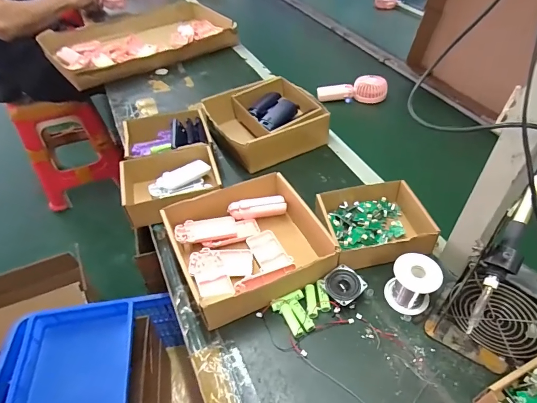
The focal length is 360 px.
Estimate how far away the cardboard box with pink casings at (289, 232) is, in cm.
56.3
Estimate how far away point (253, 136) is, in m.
0.752
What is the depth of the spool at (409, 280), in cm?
51.0
